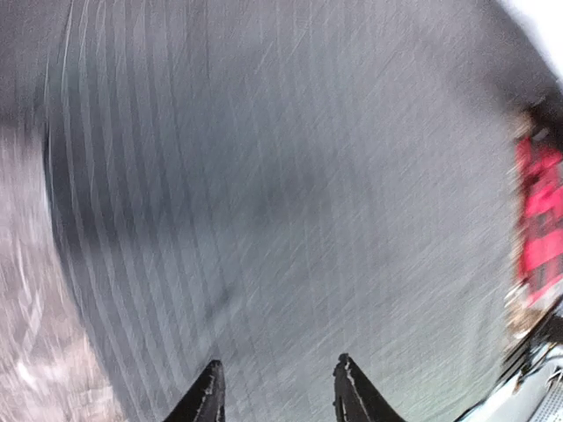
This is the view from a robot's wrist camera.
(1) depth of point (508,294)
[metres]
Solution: 0.308 m
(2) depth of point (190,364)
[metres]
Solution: 0.174 m
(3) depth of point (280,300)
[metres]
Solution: 0.193 m
